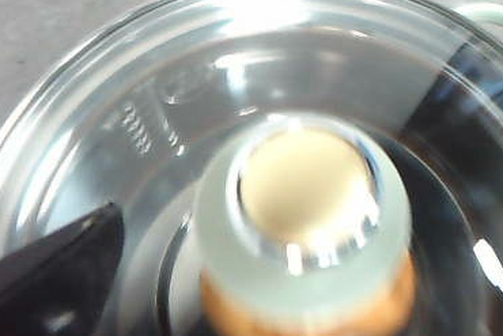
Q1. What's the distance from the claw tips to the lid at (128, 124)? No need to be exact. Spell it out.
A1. Eighteen centimetres

